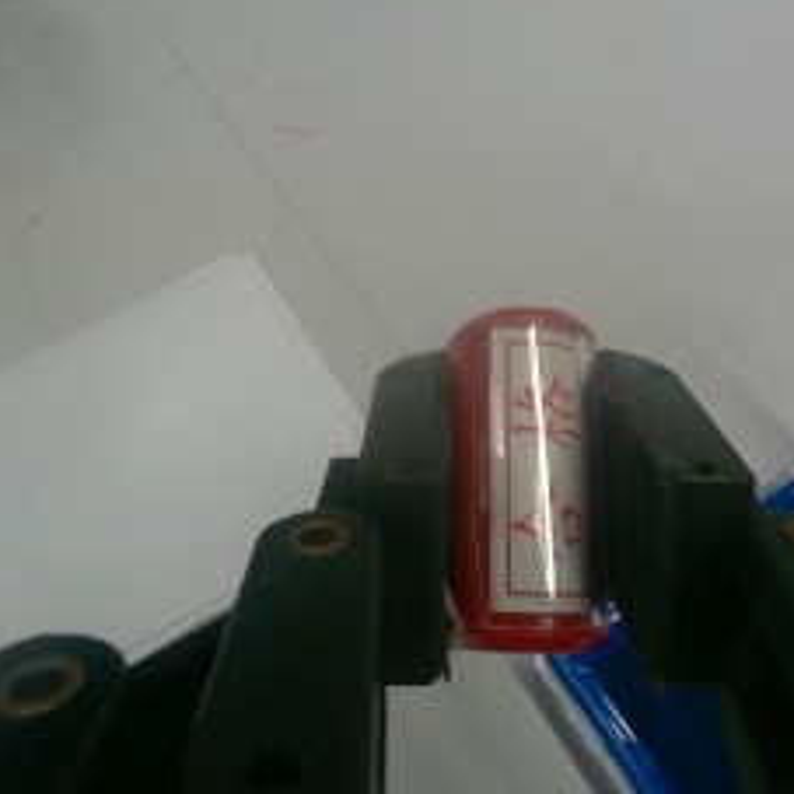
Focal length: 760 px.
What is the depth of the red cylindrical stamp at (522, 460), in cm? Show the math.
Actual size ≈ 4.0 cm
Edge pixels: (517, 309), (529, 648)
Apparent size = √((529 − 517)² + (648 − 309)²) = 339 px
Distance = focal length × actual size / apparent size = 760 × 4.0 / 339 = 9.0 cm
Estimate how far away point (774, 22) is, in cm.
30.8
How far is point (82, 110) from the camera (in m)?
0.302
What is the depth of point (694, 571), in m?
0.073
